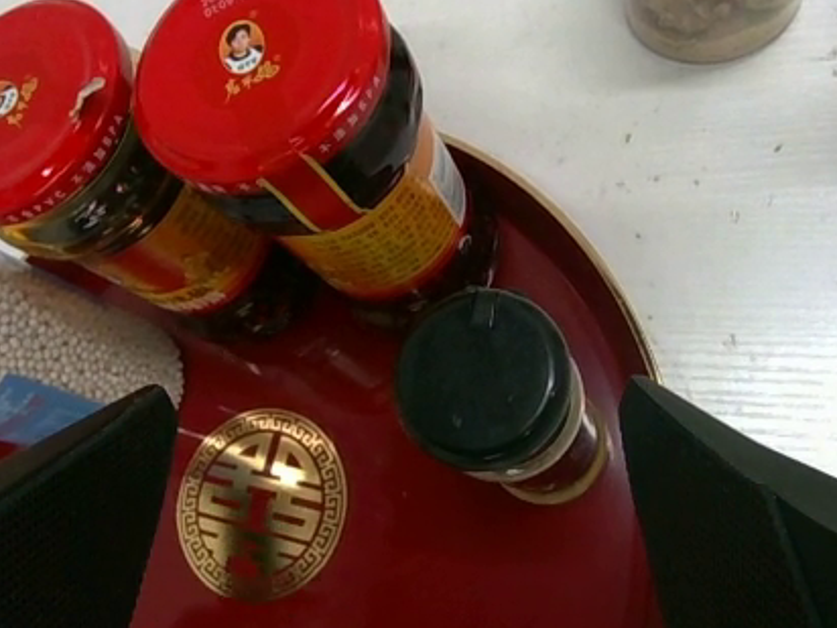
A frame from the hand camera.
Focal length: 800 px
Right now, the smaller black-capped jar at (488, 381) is 31 millimeters from the gripper tips.
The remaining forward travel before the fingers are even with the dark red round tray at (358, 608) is 13 millimeters.
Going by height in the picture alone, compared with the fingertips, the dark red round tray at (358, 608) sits lower.
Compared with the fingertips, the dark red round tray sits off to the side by 17 millimeters left.
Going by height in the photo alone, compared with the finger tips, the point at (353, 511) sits lower.
